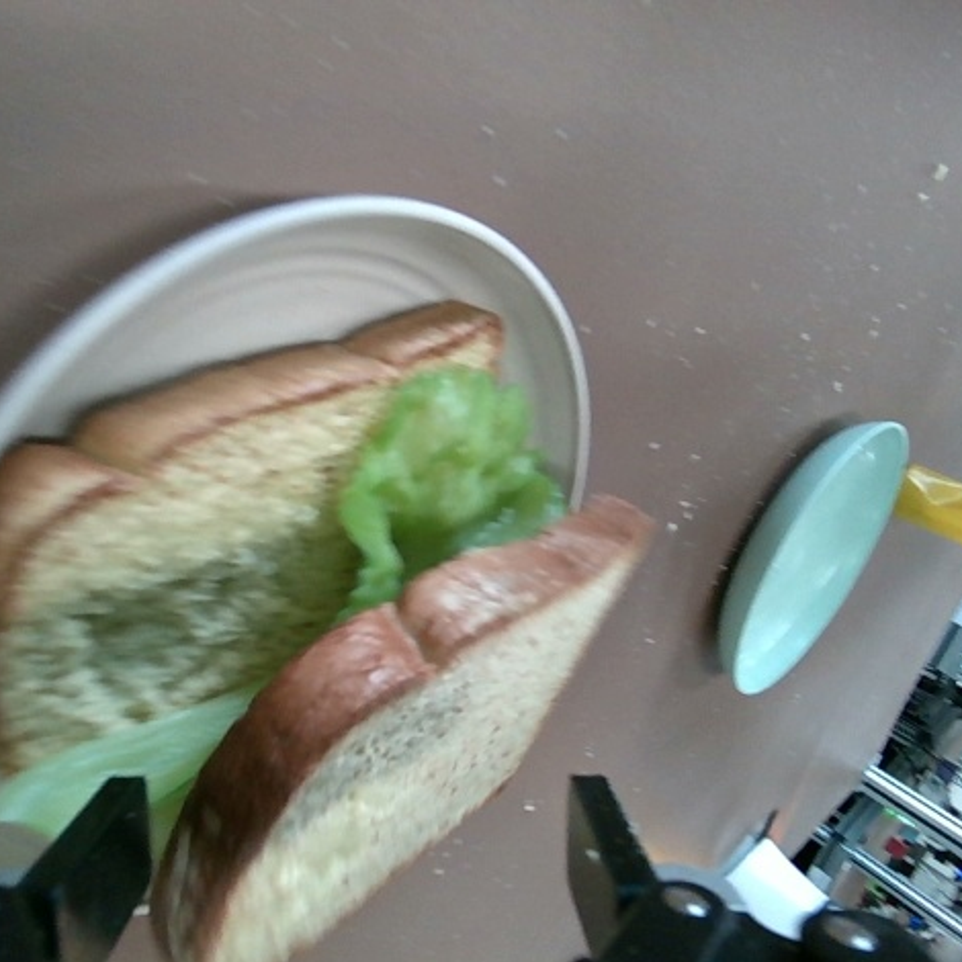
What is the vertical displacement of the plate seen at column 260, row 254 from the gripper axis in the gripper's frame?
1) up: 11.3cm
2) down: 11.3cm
1
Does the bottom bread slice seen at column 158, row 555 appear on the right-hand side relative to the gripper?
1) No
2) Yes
1
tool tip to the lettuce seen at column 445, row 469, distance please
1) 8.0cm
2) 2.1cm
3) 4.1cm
1
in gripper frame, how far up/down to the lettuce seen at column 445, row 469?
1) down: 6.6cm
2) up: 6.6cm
2
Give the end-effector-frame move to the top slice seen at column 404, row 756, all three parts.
right: 0.9cm, up: 1.2cm, back: 0.5cm
